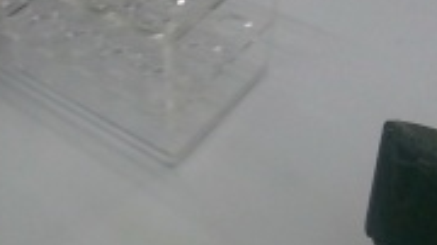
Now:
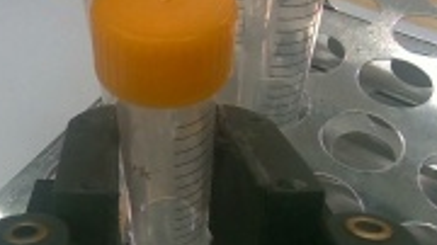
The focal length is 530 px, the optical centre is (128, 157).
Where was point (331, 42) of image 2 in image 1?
out of view
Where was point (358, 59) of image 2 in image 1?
out of view
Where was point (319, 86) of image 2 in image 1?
out of view
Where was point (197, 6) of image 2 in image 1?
out of view
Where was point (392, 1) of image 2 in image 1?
out of view
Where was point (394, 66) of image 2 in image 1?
out of view
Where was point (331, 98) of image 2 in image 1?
out of view
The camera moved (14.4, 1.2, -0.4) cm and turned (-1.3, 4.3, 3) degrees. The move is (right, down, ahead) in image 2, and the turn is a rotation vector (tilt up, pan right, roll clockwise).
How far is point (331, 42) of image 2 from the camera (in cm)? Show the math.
Match in image 1: out of view, so can't triangulate
Depth by eye ≈ 14.9 cm
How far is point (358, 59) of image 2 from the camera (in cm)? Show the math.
Match in image 1: out of view, so can't triangulate
Depth by eye ≈ 14.4 cm
